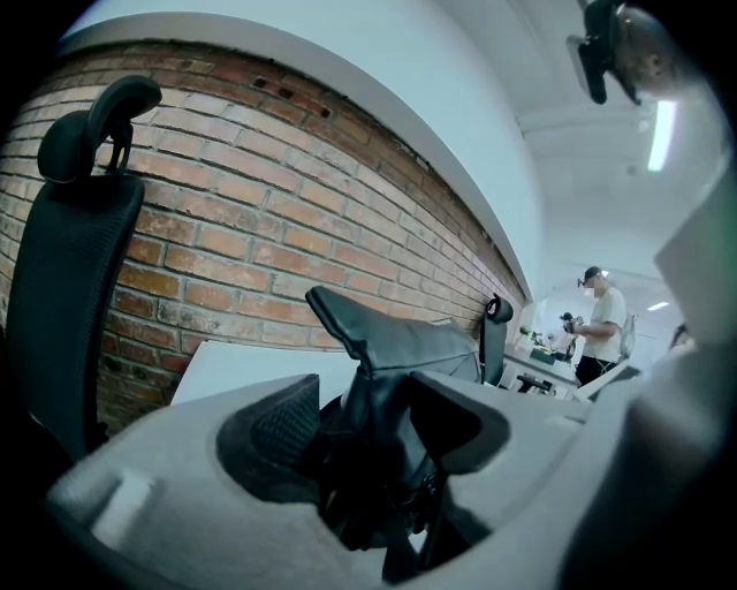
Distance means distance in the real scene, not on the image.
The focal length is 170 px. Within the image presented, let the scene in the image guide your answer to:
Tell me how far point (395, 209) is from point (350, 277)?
10.21 inches

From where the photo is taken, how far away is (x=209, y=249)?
276mm

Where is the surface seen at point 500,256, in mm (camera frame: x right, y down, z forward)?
(976, -276, 1093)

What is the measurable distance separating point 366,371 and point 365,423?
0.095 feet

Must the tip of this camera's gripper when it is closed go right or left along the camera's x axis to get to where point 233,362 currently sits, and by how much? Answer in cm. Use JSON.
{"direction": "left", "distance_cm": 28.0}

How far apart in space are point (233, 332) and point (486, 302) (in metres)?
1.351

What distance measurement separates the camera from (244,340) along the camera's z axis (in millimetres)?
348

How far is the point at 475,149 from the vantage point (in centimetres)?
46.7

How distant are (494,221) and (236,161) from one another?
0.973 meters

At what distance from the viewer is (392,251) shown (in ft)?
1.744

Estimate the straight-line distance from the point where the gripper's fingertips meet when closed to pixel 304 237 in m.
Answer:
0.365

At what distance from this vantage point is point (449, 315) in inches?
31.54

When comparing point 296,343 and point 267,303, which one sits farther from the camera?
point 296,343

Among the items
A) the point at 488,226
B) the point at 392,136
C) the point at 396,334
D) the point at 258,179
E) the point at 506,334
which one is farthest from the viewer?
the point at 506,334

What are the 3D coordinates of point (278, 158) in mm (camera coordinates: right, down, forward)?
(-204, -306, 307)

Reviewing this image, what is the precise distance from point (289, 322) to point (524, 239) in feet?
4.914

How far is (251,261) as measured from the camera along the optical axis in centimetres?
33.0

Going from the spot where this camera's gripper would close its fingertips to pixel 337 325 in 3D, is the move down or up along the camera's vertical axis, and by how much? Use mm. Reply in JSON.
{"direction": "up", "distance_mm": 36}

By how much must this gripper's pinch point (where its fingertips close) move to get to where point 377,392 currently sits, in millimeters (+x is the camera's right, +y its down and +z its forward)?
(-3, -1, -26)

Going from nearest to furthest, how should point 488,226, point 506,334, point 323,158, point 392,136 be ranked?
point 323,158, point 392,136, point 488,226, point 506,334

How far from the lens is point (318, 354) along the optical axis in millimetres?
455

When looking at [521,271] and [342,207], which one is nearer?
[342,207]

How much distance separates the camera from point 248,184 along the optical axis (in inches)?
11.43

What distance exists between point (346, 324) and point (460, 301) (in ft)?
2.903

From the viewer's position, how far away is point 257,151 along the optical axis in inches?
10.98

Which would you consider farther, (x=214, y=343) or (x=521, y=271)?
(x=521, y=271)

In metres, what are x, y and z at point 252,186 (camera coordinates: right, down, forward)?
(-0.247, -0.230, 0.296)
